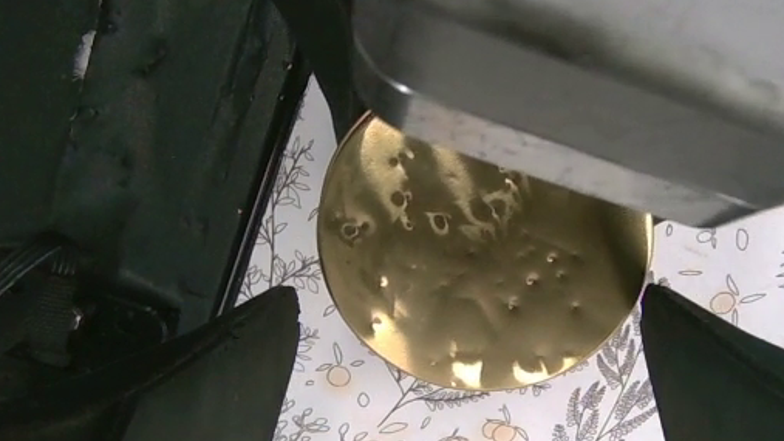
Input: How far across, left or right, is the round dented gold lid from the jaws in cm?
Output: right by 0.3
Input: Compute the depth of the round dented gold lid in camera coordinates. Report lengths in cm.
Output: 15.1
